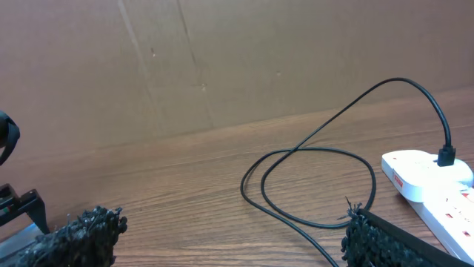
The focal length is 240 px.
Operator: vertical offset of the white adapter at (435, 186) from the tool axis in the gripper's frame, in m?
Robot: down: 0.09 m
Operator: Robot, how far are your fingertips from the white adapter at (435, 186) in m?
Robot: approximately 0.27 m
